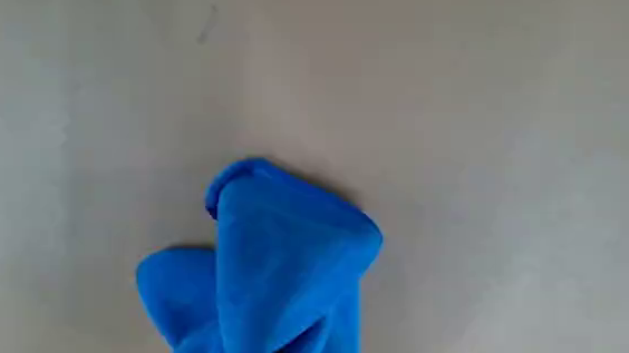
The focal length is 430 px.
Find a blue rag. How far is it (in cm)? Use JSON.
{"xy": [268, 301], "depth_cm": 17.0}
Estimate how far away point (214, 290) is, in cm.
25.7
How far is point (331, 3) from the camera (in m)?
0.220
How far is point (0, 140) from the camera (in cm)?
27.6
